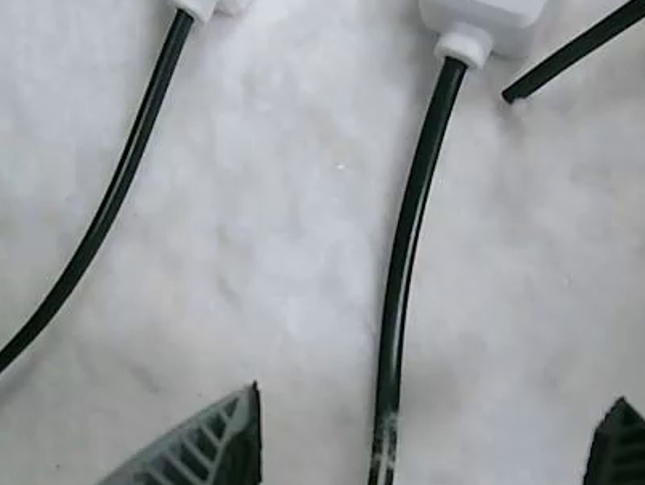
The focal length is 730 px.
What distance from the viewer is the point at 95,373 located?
161 mm

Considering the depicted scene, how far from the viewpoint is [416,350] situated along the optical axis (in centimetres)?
15.2

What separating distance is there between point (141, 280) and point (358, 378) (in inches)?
2.10

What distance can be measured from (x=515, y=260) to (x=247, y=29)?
0.08m

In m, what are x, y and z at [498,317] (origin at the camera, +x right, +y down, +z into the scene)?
(0.036, 0.015, 0.151)

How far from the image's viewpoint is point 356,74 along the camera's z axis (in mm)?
162

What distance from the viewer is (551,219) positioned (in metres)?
0.15

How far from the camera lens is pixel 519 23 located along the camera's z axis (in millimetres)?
146

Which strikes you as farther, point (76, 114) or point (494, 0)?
point (76, 114)

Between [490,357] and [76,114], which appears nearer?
[490,357]

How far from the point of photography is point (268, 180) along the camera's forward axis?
161 millimetres

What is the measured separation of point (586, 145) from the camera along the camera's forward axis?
153 millimetres

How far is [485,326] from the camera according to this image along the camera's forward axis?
5.94 inches

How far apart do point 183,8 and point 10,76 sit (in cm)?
5.2

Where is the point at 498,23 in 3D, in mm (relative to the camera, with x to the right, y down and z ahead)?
(34, -43, 148)

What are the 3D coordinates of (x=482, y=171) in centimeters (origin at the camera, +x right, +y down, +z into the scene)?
(3.3, -1.5, 15.5)

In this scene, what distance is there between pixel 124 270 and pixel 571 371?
0.321ft

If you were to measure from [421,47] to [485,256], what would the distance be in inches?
1.86

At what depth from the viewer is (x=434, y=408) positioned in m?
0.15

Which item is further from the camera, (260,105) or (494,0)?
(260,105)

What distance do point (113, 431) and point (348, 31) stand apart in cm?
10.3
